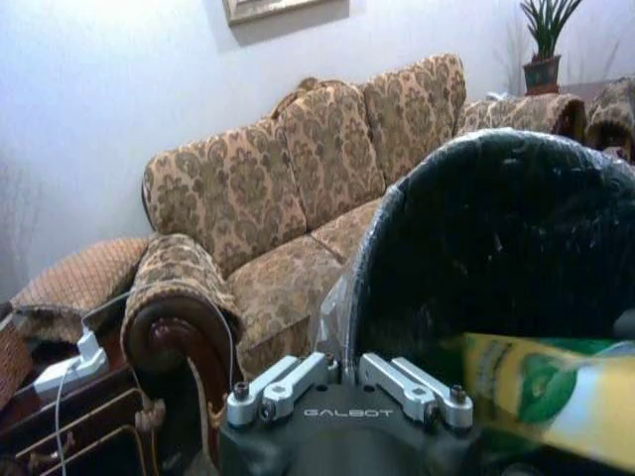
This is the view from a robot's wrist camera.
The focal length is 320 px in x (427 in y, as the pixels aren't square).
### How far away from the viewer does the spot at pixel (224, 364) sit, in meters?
roughly 1.192m

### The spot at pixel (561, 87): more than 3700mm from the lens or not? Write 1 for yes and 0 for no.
0

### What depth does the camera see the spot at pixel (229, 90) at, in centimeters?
roughly 189.0cm

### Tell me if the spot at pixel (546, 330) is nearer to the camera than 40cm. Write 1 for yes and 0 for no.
1

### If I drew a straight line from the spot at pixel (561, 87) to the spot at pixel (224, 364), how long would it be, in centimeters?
roughly 319.2cm

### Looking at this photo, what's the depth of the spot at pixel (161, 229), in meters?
roughly 1.579m

